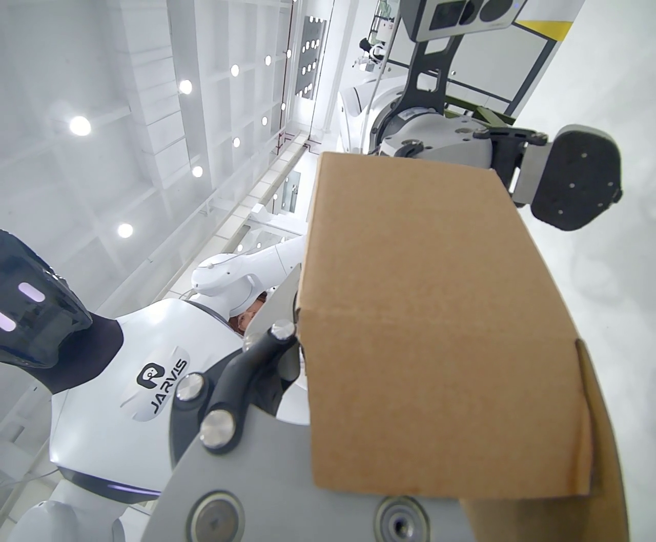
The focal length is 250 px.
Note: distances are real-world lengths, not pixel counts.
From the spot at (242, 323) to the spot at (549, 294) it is 100 centimetres.
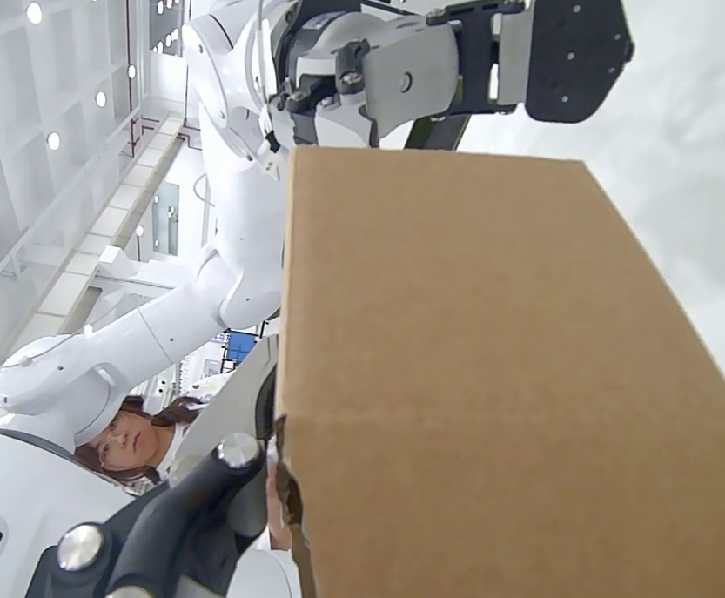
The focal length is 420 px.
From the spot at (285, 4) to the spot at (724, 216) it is 28 centimetres.
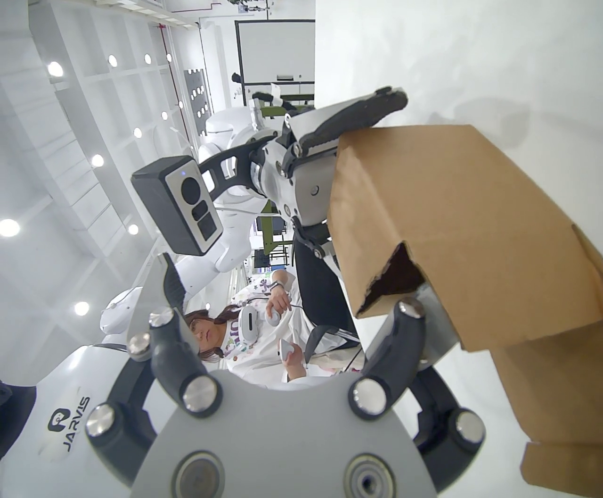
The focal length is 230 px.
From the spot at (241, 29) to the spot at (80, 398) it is 171 centimetres.
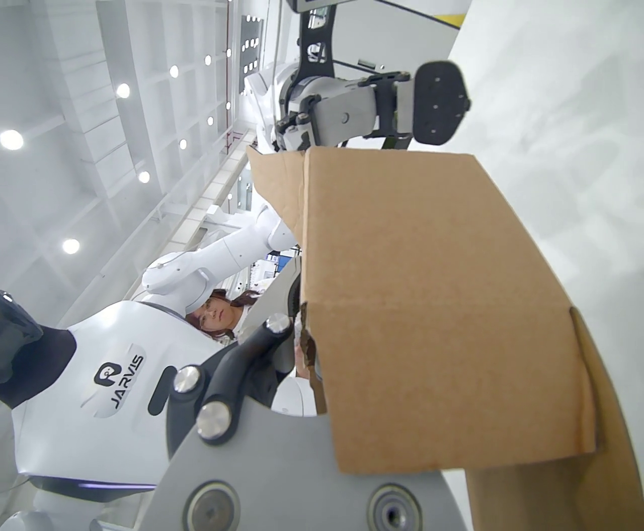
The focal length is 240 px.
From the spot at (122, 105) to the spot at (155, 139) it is 74 centimetres.
